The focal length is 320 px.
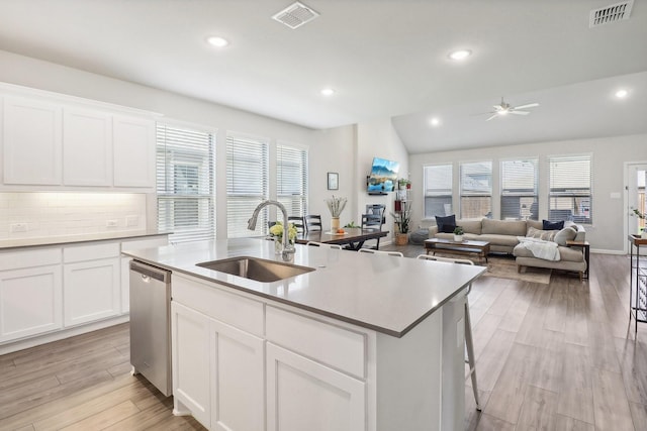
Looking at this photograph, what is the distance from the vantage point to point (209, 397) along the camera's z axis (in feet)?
5.76

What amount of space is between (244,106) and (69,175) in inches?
95.5

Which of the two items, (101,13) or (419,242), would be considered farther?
(419,242)

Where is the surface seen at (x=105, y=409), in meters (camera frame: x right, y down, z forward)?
(-1.40, 1.25, 2.08)

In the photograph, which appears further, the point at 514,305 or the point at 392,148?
the point at 392,148

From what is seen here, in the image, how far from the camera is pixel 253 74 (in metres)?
3.58

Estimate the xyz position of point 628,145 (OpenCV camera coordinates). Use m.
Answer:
(6.90, -1.58, 7.33)

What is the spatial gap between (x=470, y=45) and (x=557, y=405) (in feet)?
9.43

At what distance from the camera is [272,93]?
4.21 m

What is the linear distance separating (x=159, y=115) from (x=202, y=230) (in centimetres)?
164

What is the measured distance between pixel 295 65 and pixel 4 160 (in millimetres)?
2789

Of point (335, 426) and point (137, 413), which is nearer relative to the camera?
point (335, 426)

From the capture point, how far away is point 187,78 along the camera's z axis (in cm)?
371

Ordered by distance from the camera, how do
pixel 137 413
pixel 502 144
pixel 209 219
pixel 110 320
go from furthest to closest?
pixel 502 144 > pixel 209 219 > pixel 110 320 > pixel 137 413

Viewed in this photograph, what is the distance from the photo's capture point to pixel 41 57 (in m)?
3.18

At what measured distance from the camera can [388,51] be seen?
3035 mm

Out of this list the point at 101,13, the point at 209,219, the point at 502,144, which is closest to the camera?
the point at 101,13

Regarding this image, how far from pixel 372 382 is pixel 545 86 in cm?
432

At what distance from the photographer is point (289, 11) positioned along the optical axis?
2379 millimetres

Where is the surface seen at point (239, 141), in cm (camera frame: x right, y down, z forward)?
(-133, -116, 509)

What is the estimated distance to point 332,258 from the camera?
221 cm

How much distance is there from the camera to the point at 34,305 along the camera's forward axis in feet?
9.45

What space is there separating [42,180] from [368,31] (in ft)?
10.8
